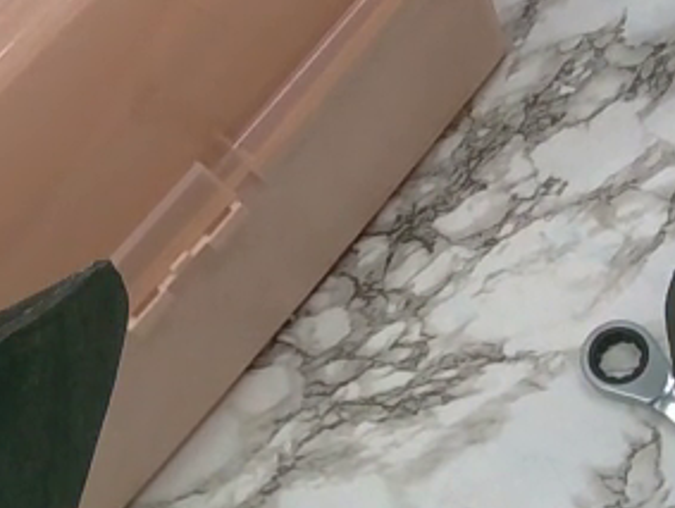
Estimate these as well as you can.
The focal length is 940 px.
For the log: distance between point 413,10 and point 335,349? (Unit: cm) Around 16.8 centimetres.
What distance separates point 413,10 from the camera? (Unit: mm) Around 413 millimetres.
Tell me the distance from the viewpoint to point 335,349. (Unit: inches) Around 18.3 inches.
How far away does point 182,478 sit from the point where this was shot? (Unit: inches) Around 18.6 inches.
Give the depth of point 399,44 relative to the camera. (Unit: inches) Around 16.5 inches.
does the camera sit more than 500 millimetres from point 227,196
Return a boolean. False
